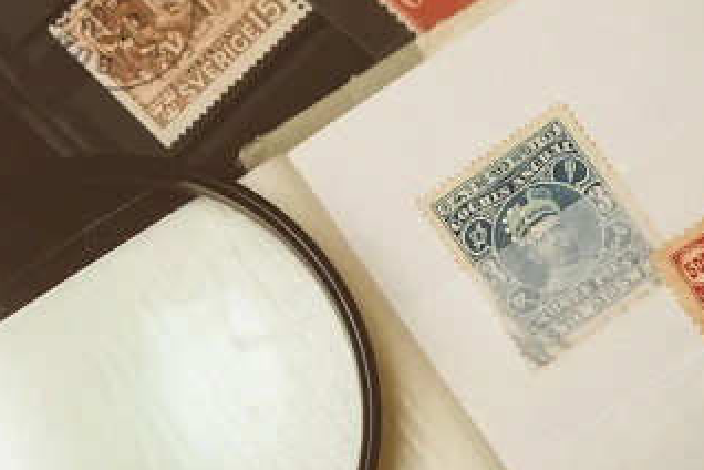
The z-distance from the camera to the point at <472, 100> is 0.16 m.
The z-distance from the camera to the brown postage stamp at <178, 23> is 0.20 m.
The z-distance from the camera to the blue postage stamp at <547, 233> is 0.16 m.
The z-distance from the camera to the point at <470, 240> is 0.16 m.
